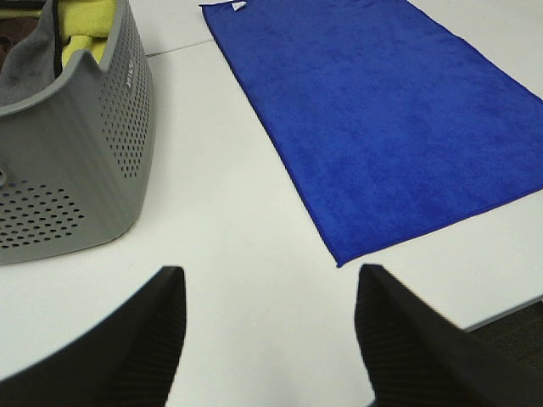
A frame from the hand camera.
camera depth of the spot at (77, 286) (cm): 42.4
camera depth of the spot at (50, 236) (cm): 41.5
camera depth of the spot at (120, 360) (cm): 7.2
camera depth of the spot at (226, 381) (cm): 35.1
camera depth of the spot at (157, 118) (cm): 58.6
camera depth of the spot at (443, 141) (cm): 50.1
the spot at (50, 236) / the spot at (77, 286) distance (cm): 5.6
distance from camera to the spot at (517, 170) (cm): 46.2
